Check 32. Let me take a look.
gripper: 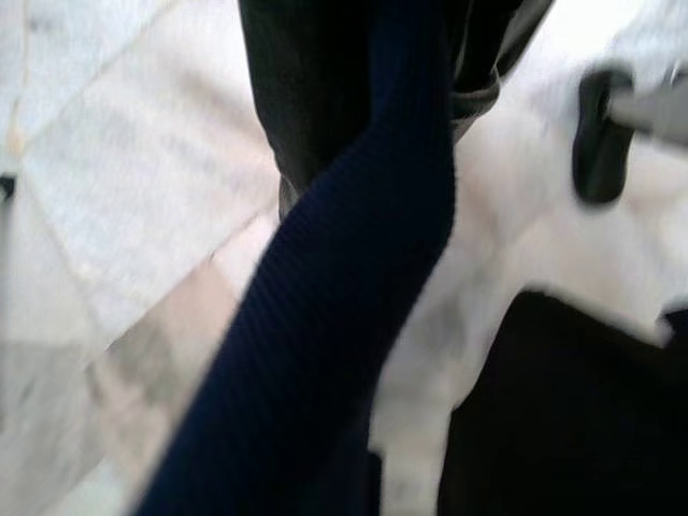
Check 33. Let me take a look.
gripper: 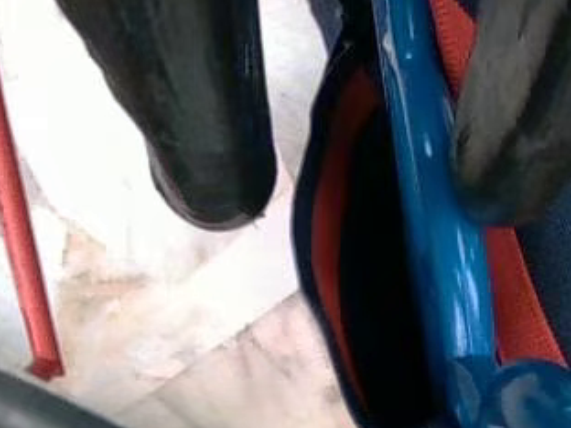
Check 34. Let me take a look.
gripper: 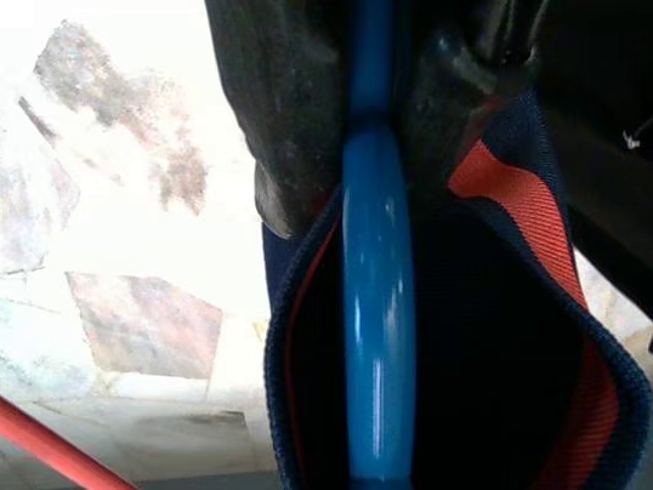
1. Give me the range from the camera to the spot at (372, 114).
63 mm from the camera.
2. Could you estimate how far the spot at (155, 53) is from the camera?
The depth is 713 mm.
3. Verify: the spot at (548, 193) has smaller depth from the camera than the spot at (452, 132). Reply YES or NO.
NO.
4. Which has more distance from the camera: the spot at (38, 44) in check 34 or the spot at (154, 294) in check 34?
The spot at (154, 294) in check 34 lies farther out.
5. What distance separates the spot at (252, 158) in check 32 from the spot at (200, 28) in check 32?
Looks like 202 mm.
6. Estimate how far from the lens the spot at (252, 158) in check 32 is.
It's 635 mm away.
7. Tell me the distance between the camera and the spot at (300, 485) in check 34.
Estimated at 68 mm.
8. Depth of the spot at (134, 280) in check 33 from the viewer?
That's 1018 mm.
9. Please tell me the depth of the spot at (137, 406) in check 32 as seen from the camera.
Roughly 704 mm.
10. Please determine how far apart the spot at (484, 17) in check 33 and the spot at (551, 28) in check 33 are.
approx 14 mm
